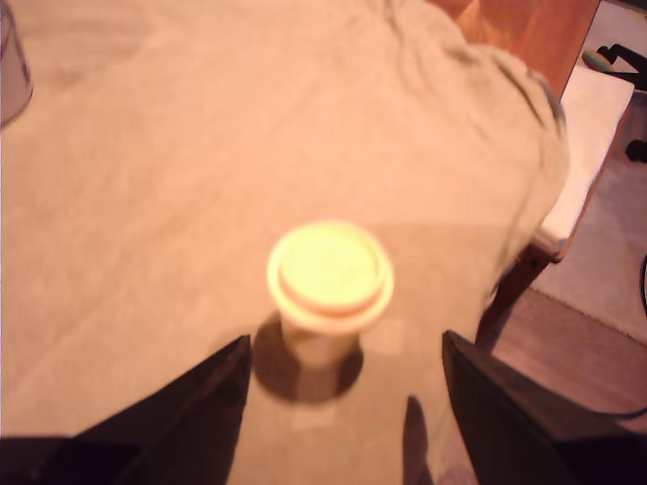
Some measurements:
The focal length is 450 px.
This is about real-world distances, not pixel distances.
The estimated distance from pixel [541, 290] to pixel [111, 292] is 1.187 m.
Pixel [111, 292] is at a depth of 0.157 m.
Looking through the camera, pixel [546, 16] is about 0.348 m away.
